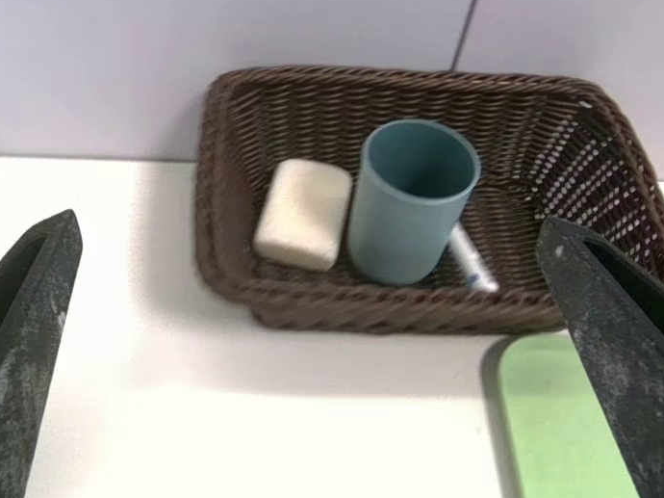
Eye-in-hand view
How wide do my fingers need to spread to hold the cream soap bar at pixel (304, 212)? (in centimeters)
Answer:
6
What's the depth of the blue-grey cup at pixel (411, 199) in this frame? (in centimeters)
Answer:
39
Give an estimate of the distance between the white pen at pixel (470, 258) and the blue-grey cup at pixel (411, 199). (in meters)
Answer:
0.12
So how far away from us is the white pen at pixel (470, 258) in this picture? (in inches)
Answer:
19
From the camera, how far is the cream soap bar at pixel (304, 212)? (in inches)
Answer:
18
